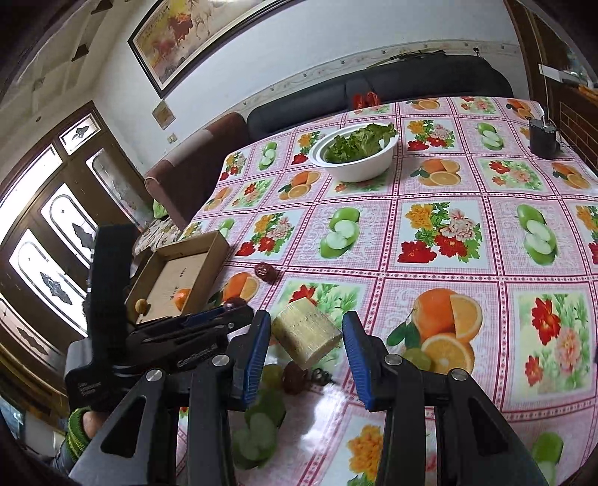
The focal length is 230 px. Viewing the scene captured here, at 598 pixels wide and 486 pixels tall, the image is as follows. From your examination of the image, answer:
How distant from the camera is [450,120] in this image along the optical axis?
1.057 ft

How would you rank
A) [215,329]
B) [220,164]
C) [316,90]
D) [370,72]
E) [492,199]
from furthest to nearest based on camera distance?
[220,164], [316,90], [370,72], [492,199], [215,329]

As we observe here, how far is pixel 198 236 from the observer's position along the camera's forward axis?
375mm

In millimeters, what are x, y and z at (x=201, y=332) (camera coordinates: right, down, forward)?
(-70, 51, 138)

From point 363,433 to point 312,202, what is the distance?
0.316 meters

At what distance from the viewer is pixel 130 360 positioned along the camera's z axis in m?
0.089

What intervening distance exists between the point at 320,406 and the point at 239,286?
192 mm

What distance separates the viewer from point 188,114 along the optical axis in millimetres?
1772

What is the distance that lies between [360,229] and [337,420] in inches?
8.22

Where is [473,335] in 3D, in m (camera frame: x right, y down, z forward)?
(0.135, 0.062, 0.141)

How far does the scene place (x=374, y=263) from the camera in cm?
23.4

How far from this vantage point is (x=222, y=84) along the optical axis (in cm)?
146.0

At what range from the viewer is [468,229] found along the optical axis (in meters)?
0.203

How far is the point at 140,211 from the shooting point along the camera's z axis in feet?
8.728

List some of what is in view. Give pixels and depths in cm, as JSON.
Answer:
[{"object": "pale yellow chunk", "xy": [305, 338], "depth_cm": 11.5}]

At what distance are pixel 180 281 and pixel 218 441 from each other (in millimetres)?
383

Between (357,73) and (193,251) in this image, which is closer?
(193,251)

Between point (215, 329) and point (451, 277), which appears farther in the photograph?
point (451, 277)
